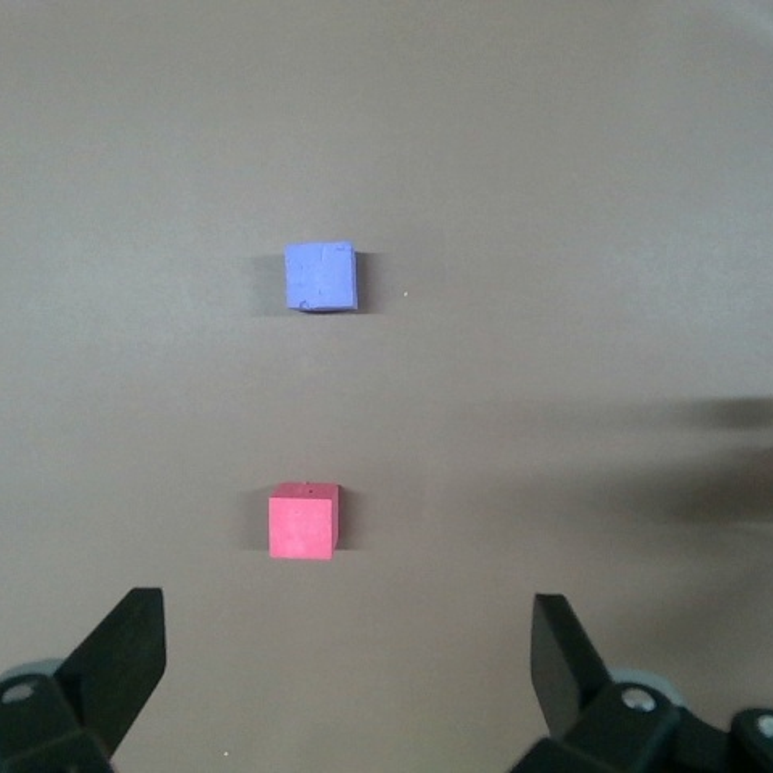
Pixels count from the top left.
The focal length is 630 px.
I can touch the purple cube seen at (321, 266) with my fingertips by moving 2.0 in to the left, 5.6 in up and 16.5 in forward.
Ignoring sideways offset, the red-pink cube seen at (303, 508) is ahead of the fingertips along the tool axis by 16.5 in.
To reach the red-pink cube seen at (303, 508), the hand has to go left.
